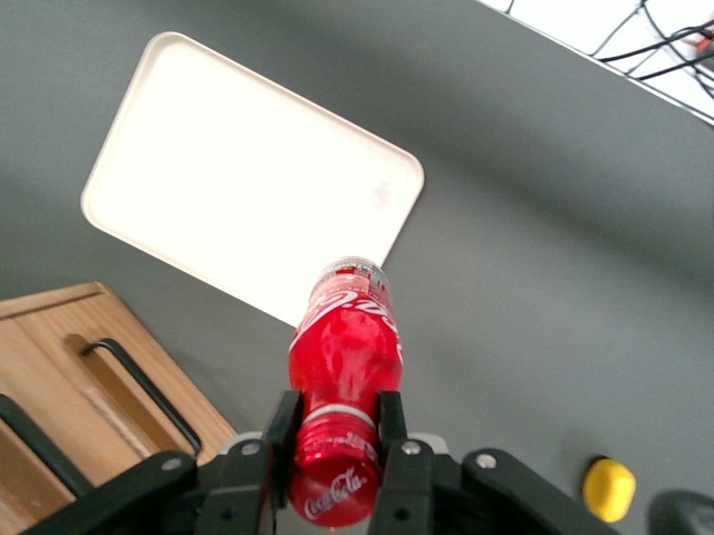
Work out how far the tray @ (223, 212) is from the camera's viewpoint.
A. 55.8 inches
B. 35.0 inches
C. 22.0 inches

C. 22.0 inches

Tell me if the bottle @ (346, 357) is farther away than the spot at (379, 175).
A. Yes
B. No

B. No

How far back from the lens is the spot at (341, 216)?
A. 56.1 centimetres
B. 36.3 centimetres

A. 56.1 centimetres

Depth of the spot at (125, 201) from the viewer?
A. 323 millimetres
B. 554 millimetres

B. 554 millimetres

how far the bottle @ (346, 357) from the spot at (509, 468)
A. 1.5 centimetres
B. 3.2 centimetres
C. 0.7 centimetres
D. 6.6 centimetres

D. 6.6 centimetres

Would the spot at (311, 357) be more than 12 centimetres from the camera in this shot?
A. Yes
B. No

A. Yes

